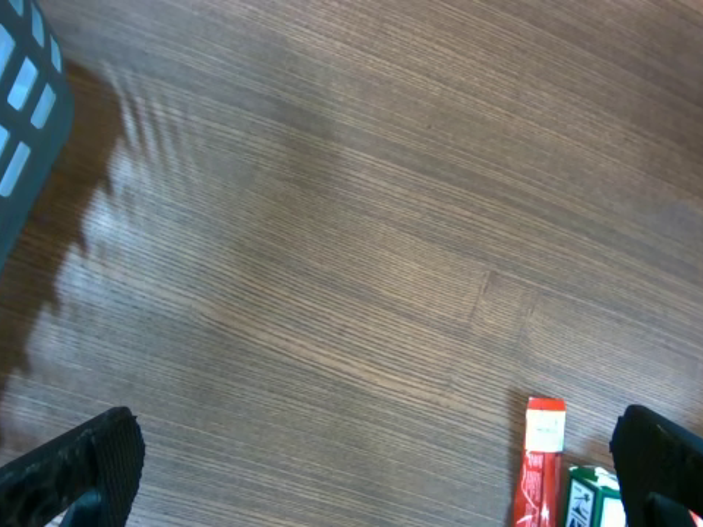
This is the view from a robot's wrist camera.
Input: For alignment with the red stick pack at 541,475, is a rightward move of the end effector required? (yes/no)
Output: Yes
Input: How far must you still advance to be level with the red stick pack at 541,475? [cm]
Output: 14.0
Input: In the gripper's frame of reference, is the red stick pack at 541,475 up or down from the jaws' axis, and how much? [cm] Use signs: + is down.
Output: 17.9
